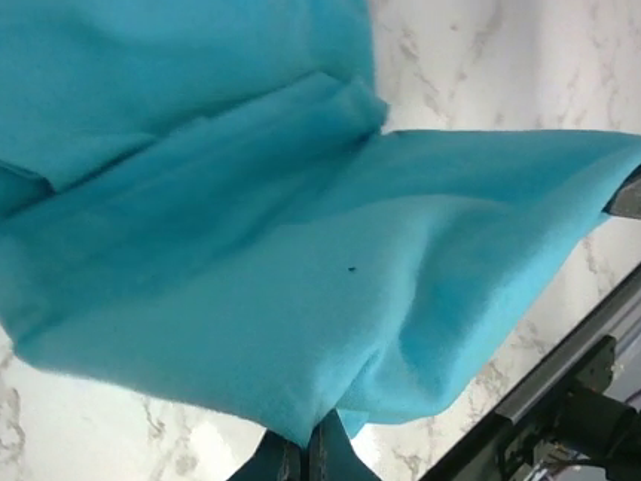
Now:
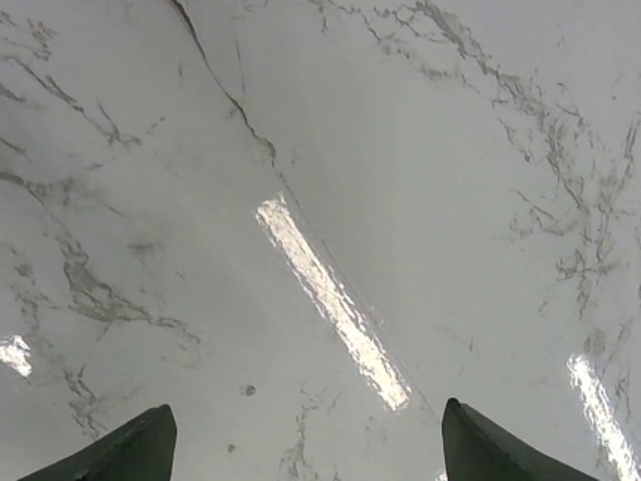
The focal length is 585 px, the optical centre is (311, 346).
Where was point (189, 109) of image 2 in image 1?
out of view
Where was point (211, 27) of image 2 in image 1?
out of view
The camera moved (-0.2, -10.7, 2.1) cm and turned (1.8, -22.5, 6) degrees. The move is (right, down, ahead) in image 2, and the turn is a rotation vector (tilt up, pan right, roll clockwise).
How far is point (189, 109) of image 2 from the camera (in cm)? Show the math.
Match in image 1: out of view, so can't triangulate
Depth by eye ≈ 17.9 cm
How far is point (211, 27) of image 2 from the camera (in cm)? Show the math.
Match in image 1: out of view, so can't triangulate
Depth by eye ≈ 17.6 cm
